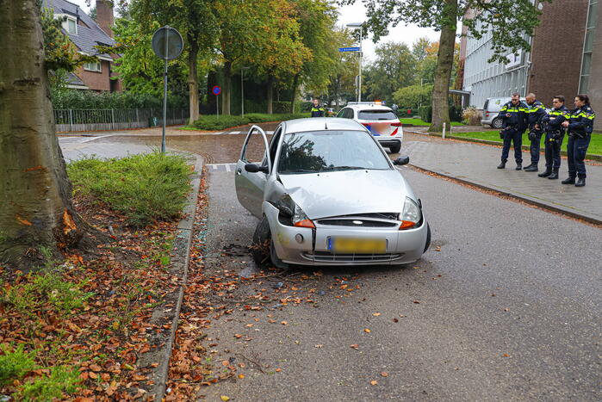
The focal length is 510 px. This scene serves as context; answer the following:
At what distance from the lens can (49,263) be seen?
3984 mm

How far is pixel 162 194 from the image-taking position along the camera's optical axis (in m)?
6.97

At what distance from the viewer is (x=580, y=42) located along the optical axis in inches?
1331

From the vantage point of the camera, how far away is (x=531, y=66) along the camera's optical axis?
117ft

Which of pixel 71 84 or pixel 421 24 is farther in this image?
pixel 71 84

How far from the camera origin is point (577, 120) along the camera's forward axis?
1010cm

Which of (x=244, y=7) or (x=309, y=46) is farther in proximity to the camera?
(x=309, y=46)

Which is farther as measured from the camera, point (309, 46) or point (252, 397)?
point (309, 46)

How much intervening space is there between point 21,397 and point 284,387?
1408mm

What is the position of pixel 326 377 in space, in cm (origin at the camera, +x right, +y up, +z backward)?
(16, -111, -320)

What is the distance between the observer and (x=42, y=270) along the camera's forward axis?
4.13m

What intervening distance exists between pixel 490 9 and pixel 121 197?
2509cm

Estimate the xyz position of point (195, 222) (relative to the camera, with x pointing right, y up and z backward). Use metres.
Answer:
(-1.55, -0.32, -7.46)

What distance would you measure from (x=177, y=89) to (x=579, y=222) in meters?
38.6

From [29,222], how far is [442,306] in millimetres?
3603

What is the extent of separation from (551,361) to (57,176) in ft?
14.0

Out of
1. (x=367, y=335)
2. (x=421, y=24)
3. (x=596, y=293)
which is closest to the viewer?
(x=367, y=335)

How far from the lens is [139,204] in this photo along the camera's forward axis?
6477mm

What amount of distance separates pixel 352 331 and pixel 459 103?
6602 centimetres

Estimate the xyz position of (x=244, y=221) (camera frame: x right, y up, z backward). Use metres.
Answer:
(-0.85, -0.31, -7.61)

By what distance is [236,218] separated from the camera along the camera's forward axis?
7.85 meters

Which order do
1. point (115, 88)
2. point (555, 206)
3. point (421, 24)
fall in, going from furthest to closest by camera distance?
point (115, 88), point (421, 24), point (555, 206)

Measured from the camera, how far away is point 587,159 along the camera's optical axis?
15500mm
